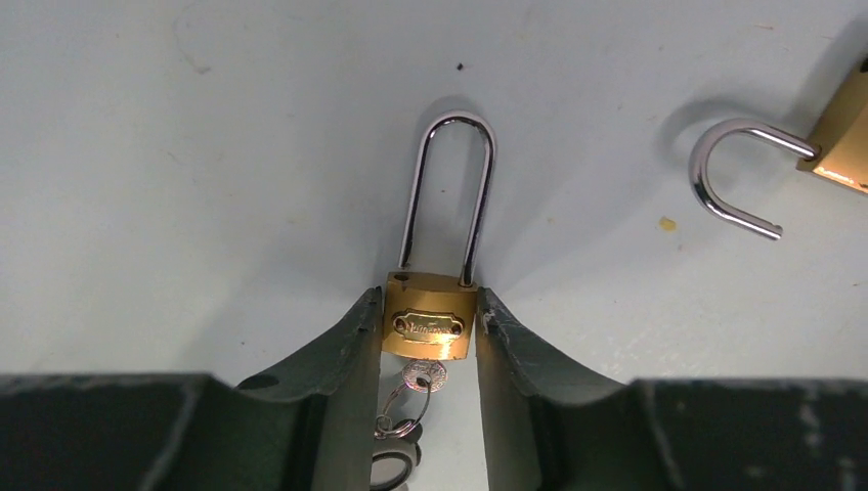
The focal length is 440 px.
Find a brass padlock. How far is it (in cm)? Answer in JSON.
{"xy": [429, 312], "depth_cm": 13.7}
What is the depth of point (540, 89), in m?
0.13
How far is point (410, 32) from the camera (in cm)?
12.5
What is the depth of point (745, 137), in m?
0.13
